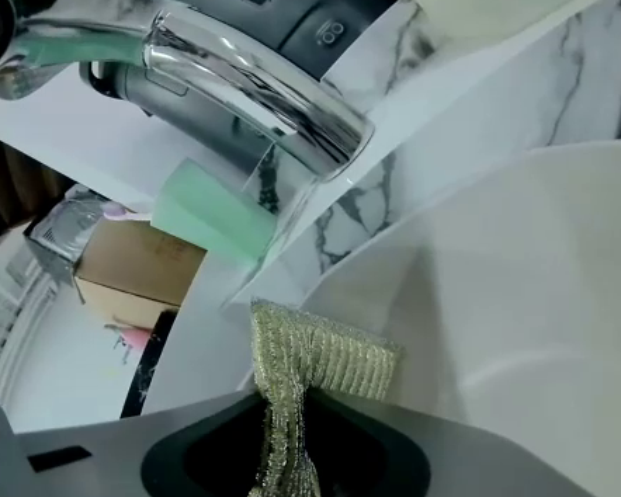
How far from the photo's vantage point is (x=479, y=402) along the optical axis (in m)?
0.083

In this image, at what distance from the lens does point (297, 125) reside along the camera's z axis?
0.115 m

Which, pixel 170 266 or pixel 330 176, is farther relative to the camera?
pixel 170 266

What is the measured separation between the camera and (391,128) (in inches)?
4.07

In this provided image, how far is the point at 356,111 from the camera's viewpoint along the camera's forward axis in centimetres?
11.9

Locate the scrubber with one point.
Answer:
[322,353]

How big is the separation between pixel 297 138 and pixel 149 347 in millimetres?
662

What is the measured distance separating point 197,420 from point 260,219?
0.149 metres

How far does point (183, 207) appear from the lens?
149mm

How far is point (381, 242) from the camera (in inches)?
4.43

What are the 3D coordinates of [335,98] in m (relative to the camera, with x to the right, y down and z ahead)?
(0.015, -0.086, 0.112)

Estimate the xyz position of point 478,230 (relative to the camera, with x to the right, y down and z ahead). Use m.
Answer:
(0.083, -0.011, 0.092)

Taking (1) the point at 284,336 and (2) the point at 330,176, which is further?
(2) the point at 330,176

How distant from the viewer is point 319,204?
12.8cm

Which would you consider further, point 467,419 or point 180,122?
point 180,122

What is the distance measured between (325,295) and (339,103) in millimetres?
110

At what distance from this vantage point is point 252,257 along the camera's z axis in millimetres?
180

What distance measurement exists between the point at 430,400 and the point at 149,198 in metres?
0.705
